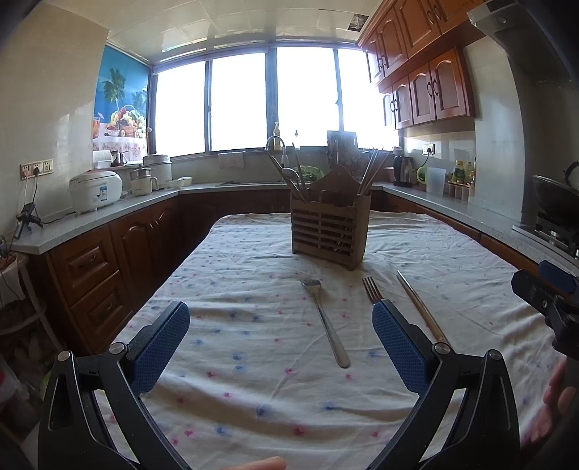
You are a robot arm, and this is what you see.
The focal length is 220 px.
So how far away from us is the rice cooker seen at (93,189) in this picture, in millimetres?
859 mm
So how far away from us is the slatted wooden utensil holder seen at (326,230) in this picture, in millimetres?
409 mm
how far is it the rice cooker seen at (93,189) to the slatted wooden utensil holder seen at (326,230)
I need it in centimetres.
118.2 cm
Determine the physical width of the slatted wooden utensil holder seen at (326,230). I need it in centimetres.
15.5 cm
